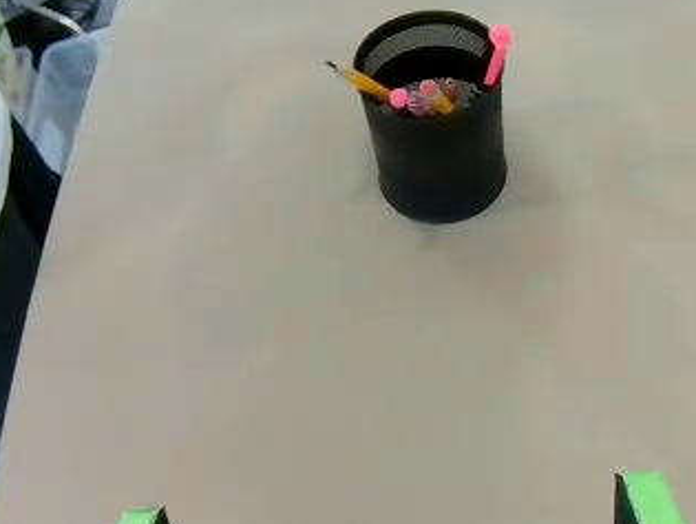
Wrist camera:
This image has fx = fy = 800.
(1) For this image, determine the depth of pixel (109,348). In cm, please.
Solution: around 49.0 cm
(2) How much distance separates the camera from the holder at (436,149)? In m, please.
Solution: around 0.427 m
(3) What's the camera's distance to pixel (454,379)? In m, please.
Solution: around 0.438 m
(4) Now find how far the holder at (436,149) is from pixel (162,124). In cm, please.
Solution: around 24.3 cm
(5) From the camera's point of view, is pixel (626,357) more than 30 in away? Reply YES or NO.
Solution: NO
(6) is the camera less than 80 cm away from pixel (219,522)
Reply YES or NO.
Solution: YES
